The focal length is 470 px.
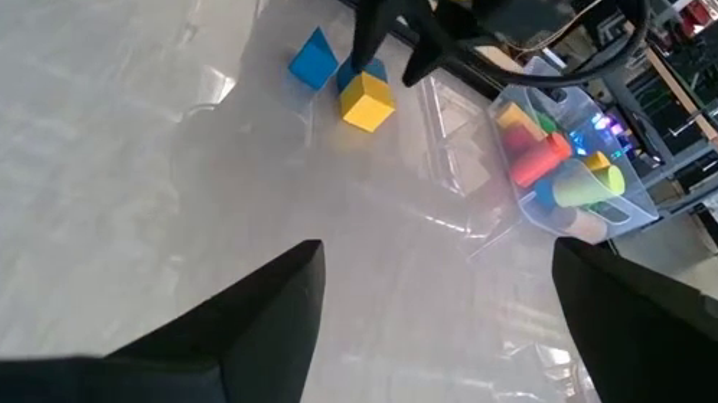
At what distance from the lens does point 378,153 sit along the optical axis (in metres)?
0.37

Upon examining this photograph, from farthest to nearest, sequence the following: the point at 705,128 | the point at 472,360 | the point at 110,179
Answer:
the point at 705,128, the point at 472,360, the point at 110,179

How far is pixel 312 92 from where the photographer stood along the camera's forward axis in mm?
365

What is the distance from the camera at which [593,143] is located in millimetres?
556

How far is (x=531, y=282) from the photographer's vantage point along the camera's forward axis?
405 millimetres

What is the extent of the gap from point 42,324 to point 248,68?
21.2 centimetres

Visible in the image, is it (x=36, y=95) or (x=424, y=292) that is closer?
(x=36, y=95)

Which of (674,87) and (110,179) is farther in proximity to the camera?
(674,87)

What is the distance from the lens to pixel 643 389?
0.238 ft

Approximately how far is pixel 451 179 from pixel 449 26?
142 millimetres

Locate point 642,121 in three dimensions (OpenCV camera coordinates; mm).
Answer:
(1894, -534, 2961)

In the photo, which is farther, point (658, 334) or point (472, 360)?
point (472, 360)

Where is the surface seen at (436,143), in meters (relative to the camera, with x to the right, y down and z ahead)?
(0.074, -0.056, 0.440)

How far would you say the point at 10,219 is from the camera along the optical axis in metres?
0.19

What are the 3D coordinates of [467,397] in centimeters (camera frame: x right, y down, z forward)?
(6.7, 12.1, 28.6)

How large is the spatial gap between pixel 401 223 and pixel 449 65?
282 millimetres

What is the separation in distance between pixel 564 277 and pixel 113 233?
192 mm

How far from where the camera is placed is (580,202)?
440 mm

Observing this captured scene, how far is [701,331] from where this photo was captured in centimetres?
6.0

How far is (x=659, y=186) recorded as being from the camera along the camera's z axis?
129.20 inches

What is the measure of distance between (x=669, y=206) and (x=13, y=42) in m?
3.90

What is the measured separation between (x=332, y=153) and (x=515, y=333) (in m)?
0.19

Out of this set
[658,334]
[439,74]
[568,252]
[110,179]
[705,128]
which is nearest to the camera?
[658,334]
